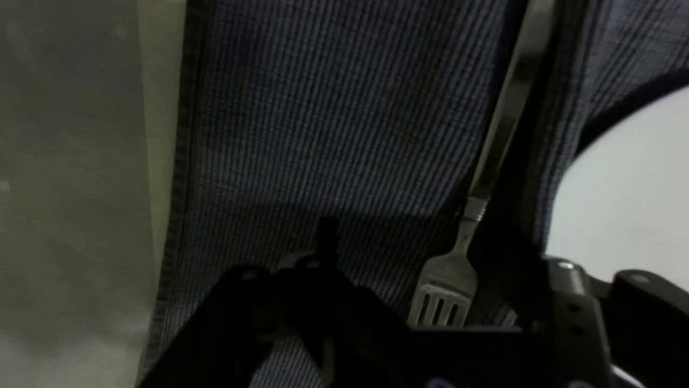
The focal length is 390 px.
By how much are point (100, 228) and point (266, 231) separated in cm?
10.1

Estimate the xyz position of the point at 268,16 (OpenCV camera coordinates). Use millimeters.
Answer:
(-30, -68, 151)

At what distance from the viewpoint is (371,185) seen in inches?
6.77

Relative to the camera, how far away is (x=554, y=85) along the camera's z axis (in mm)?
132

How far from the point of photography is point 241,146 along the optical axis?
0.177 meters

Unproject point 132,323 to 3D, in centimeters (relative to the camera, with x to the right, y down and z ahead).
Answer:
(-13.6, 8.1, 25.1)

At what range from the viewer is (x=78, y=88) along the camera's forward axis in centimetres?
19.0

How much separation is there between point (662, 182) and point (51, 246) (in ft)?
1.012

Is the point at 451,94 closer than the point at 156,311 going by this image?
Yes

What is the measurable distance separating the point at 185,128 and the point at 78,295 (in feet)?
0.494

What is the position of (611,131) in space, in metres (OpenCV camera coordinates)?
(0.095, -0.023, 0.141)

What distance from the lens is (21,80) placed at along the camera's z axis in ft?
0.638

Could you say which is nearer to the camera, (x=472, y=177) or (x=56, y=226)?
(x=472, y=177)

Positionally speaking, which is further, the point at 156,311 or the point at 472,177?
the point at 156,311

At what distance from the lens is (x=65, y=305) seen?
0.845 feet

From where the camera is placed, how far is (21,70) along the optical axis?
0.631 feet

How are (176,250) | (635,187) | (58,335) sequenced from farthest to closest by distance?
1. (58,335)
2. (176,250)
3. (635,187)

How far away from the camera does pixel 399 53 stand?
148mm

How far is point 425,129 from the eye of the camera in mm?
154

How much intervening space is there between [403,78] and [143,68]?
0.117m

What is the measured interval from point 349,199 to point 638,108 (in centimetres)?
11.3

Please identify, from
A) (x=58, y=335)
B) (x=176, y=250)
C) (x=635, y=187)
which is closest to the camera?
(x=635, y=187)

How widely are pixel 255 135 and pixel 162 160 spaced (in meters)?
0.056
